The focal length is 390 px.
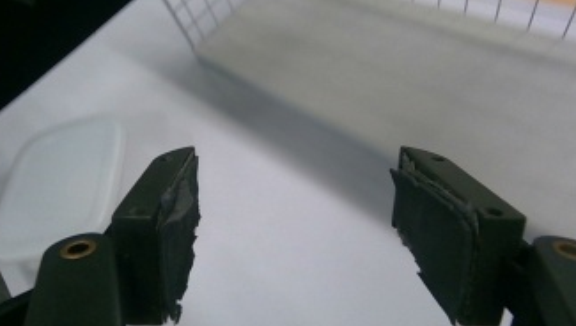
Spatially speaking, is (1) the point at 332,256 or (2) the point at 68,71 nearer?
(1) the point at 332,256

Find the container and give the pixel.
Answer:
[61,185]

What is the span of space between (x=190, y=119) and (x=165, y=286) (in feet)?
1.090

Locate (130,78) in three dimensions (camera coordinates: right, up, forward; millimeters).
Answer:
(-189, 101, 448)

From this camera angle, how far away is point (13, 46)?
0.858m

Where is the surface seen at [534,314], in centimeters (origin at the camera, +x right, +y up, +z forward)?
(4.1, -2.5, 6.7)

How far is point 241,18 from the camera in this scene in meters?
0.433

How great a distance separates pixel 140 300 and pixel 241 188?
0.259m

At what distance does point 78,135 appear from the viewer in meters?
0.319

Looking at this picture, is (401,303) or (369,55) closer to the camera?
(401,303)

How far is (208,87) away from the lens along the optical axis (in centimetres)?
40.5

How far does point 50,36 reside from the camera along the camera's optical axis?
882 mm

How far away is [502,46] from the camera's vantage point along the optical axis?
0.319 m

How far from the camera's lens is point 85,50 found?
506 mm

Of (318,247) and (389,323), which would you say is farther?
(318,247)

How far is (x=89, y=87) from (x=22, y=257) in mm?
258

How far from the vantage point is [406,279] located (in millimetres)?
261

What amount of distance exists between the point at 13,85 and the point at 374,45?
0.956 m
